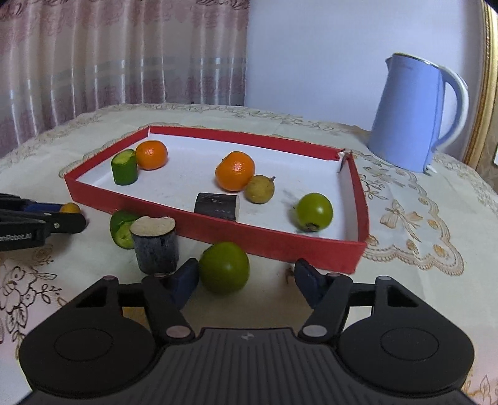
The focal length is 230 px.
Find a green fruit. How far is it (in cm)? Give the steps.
Position in the image: (223, 263)
Endpoints: (223, 242), (225, 294)
Size in pixels = √((225 - 223)² + (294 - 242)²) = 52 px
Physical size ≈ 3.5 cm
Distance from the camera = focal length × physical size / size in pixels = 230 × 3.5 / 52 = 15.5 cm
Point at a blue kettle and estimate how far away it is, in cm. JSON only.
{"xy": [405, 138], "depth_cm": 35.8}
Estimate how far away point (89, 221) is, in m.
0.200
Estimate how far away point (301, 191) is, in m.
0.268
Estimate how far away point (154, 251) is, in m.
0.152
